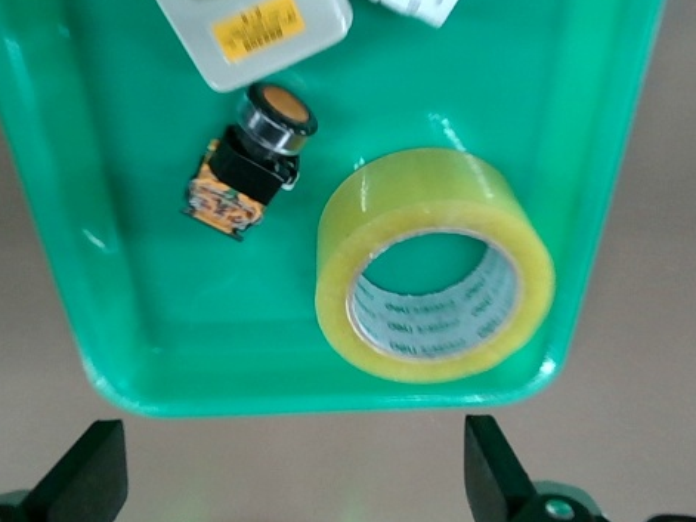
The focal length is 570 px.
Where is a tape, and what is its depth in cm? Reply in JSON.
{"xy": [452, 331], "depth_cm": 30.0}
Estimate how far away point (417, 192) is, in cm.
24.7
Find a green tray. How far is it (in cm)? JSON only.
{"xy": [192, 323], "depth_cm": 33.3}
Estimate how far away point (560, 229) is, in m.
0.289
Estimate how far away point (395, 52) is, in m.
0.251
